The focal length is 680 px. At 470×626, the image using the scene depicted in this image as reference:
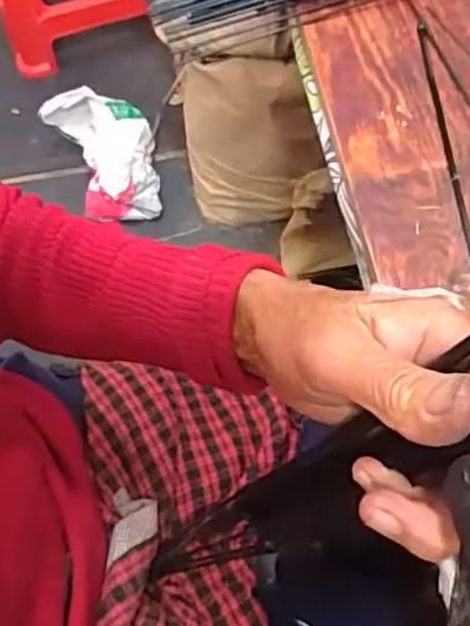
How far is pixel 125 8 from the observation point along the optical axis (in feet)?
4.47

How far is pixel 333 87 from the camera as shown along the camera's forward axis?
0.53m

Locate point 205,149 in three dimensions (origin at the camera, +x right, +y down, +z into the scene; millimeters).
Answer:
(-55, -305, 1228)

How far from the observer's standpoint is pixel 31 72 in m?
1.51

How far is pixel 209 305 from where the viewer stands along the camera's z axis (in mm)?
310

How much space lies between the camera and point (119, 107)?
132.6 centimetres

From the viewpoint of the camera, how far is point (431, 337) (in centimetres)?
24.3

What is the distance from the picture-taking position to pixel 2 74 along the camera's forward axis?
1539 millimetres

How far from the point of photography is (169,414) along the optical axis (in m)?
0.58

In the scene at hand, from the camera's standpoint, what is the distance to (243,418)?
0.60 meters

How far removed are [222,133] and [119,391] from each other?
2.288 ft

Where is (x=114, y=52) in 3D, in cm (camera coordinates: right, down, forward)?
(-27.8, -60.7, 152.0)

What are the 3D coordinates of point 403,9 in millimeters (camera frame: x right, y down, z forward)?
(142, -257, 553)

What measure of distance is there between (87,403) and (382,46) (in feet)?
1.25
